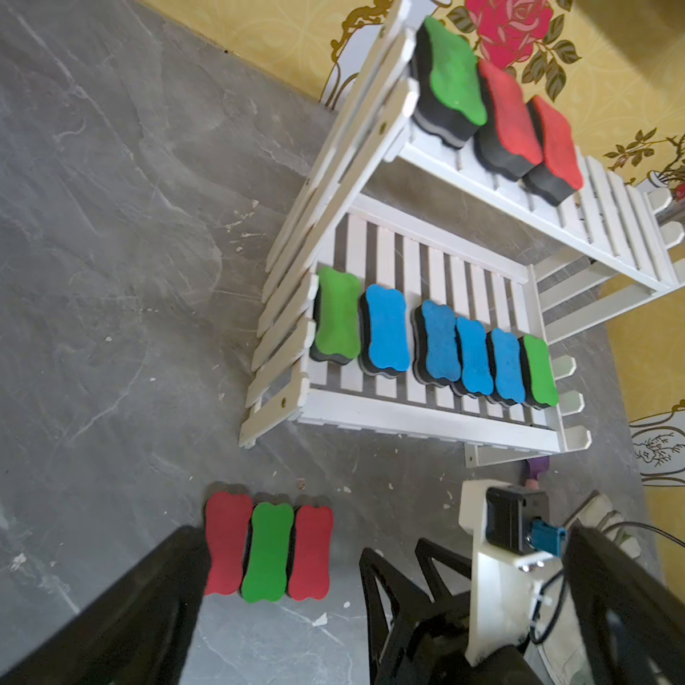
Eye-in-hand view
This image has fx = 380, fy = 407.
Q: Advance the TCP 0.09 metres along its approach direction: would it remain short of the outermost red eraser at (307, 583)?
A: yes
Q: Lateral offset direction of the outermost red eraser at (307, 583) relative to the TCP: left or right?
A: left
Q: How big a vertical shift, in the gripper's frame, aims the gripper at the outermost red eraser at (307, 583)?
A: 0.253 metres down
